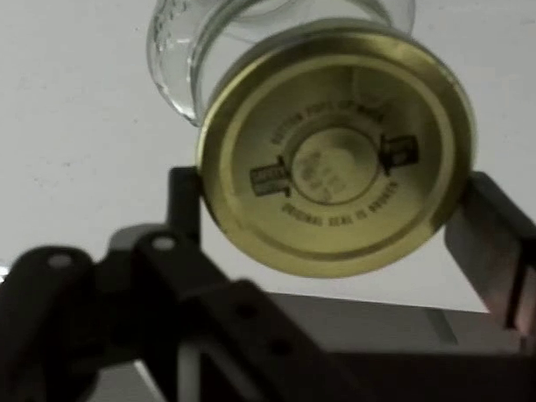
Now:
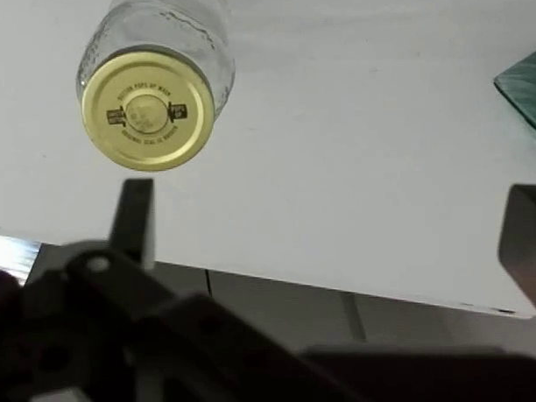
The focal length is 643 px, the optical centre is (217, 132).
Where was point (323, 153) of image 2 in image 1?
hidden
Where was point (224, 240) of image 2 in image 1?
hidden
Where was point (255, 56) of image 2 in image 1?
hidden
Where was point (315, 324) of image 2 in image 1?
[398, 341]
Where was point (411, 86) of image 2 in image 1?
out of view
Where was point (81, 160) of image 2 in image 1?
[118, 166]
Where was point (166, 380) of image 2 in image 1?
on the gripper
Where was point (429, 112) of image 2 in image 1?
out of view
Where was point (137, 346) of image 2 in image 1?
on the gripper
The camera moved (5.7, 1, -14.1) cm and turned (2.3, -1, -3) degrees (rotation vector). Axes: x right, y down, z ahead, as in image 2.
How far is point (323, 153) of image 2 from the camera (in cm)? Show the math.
In image 1: hidden, so can't triangulate
Depth by eye ~ 51.9 cm
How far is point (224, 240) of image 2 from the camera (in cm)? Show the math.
In image 1: hidden, so can't triangulate
Depth by eye ~ 55.8 cm
